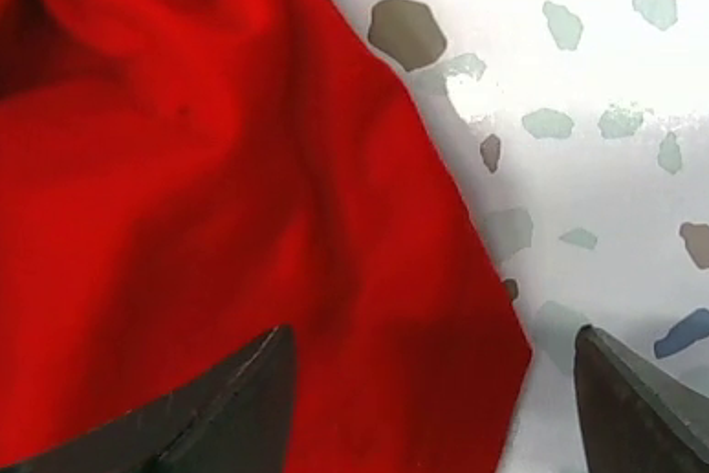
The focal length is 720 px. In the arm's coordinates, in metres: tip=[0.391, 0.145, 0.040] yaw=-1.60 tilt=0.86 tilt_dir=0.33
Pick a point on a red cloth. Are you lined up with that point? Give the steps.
Red cloth: pixel (129, 154)
Spot straight below the gripper: (468, 328)
Gap right in the image ≈ -0.066 m
Gap up in the image ≈ 0.039 m
Image right, in the arm's axes = (cos(yaw), sin(yaw)) = (cos(-1.60), sin(-1.60)) = (-0.029, -1.000)
Image up, in the arm's axes = (-sin(yaw), cos(yaw)) = (1.000, -0.029)
Move = gap right × image right + gap up × image up = -0.066 × (-0.029, -1.000) + 0.039 × (1.000, -0.029) = (0.041, 0.065) m
Target = tip + move = (0.391, 0.145) + (0.041, 0.065) = (0.432, 0.210) m
Distance to move = √(0.041² + 0.065²) = 0.077 m
Lined up (within 0.02 m)? 0.077 ≥ 0.02, so no
